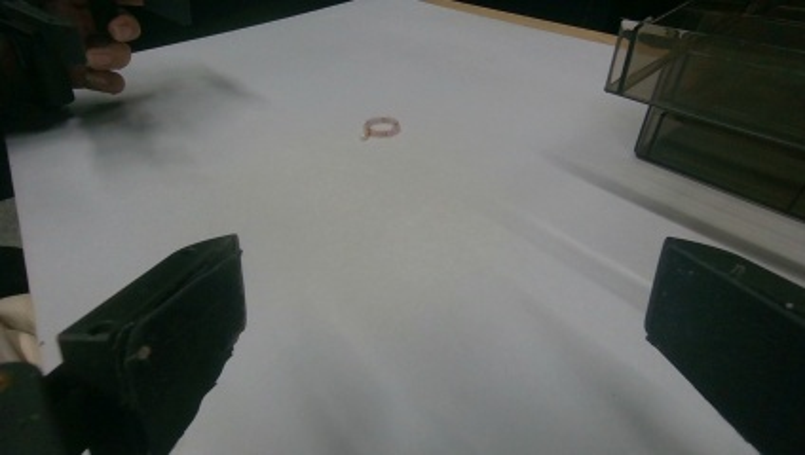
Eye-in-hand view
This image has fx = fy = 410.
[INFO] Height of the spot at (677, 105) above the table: 2.7 inches
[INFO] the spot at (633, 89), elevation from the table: 2.8 inches
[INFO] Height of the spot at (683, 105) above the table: 2.7 inches
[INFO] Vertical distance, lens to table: 5.8 inches
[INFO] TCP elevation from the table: 2.7 inches
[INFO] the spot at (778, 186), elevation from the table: 0.6 inches
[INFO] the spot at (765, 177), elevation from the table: 0.7 inches
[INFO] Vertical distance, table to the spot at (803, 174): 1.0 inches
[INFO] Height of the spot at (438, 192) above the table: 0.0 inches
